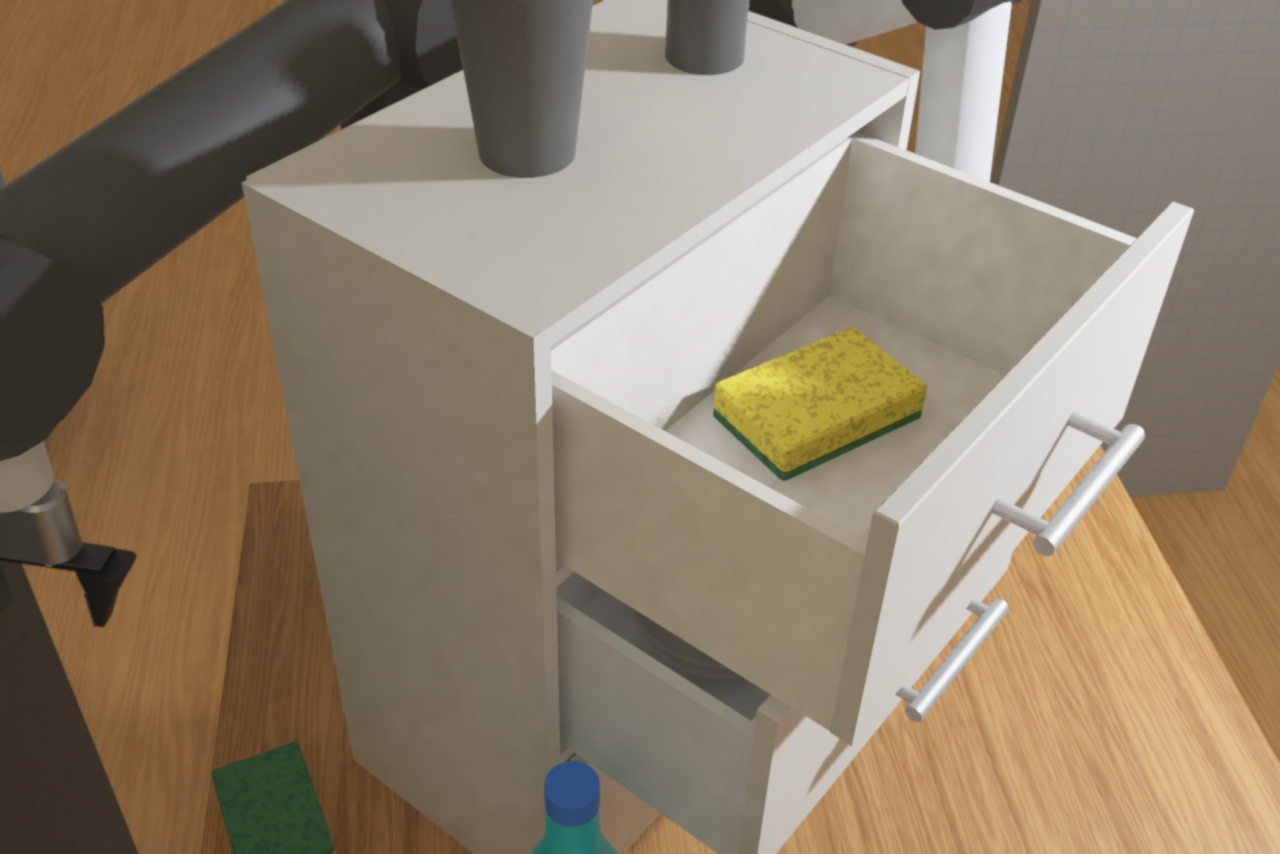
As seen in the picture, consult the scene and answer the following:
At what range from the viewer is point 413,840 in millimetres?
954

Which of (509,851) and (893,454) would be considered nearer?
(893,454)

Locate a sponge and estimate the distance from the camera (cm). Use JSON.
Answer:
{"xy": [818, 402], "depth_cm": 76.7}

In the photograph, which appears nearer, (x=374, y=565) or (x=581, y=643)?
(x=581, y=643)

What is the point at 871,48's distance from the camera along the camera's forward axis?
391.8 cm

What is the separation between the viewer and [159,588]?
2298 millimetres

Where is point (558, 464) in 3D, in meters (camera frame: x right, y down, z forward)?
(-0.040, 0.018, 0.662)

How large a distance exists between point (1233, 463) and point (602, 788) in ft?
6.555

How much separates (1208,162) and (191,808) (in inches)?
70.70

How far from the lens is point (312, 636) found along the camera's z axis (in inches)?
42.91

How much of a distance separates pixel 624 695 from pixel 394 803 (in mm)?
319

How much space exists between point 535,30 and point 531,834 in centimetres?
50.5

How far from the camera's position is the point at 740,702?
83.7cm

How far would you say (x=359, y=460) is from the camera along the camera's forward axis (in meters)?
0.752

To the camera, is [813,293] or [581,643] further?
[813,293]

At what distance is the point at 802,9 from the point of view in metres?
1.085

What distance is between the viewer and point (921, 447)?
0.779 meters

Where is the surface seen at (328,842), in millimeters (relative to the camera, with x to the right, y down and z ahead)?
(-210, 280, 911)
